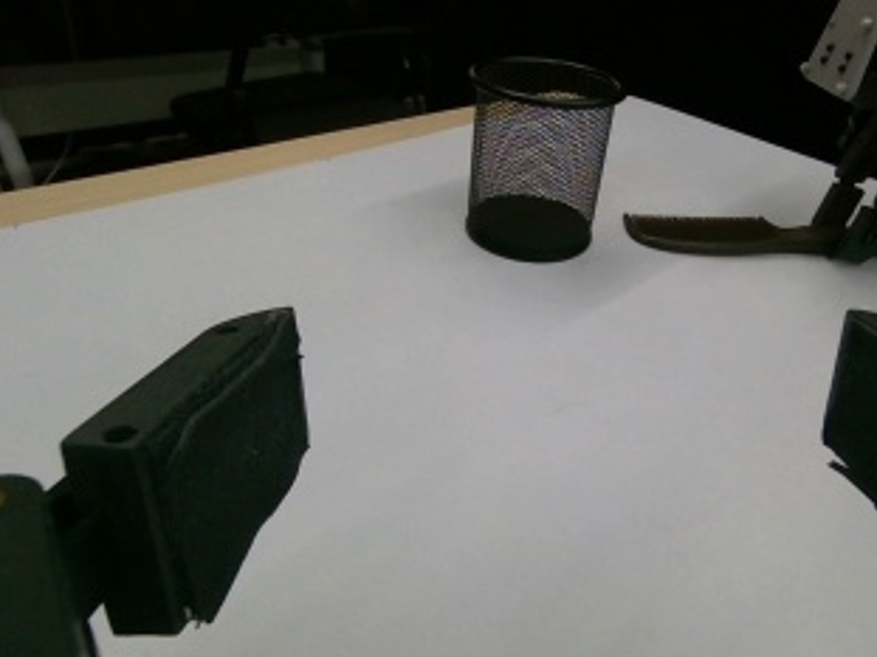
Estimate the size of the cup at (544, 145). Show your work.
True size ≈ 12.5 cm
Endpoints: (540, 261), (547, 61)
Apparent size = sqrt((547 - 540)^2 + (261 - 61)^2) = 200 px
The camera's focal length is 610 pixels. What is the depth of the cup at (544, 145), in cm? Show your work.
Depth = focal length * true size / apparent size = 610 * 12.5 / 200 = 38.1 cm
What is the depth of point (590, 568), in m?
0.211
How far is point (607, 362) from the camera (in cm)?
30.6
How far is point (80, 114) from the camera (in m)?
1.445
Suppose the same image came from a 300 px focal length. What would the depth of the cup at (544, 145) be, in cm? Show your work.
Depth = focal length * true size / apparent size = 300 * 12.5 / 200 = 18.8 cm
